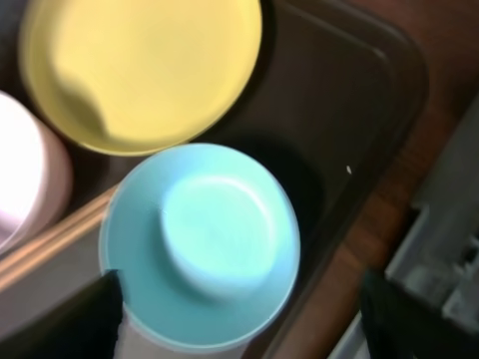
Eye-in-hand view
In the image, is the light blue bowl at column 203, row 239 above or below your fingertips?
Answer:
Above
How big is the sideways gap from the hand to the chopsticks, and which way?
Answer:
Left 165 millimetres
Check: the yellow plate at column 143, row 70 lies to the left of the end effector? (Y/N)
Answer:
Y
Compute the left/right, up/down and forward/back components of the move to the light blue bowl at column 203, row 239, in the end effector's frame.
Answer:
Left 23 millimetres, down 64 millimetres, forward 119 millimetres
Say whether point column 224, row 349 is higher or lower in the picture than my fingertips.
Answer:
Lower
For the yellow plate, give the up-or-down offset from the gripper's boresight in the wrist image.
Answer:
Up 43 millimetres
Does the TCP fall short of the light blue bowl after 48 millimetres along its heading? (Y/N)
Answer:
Y
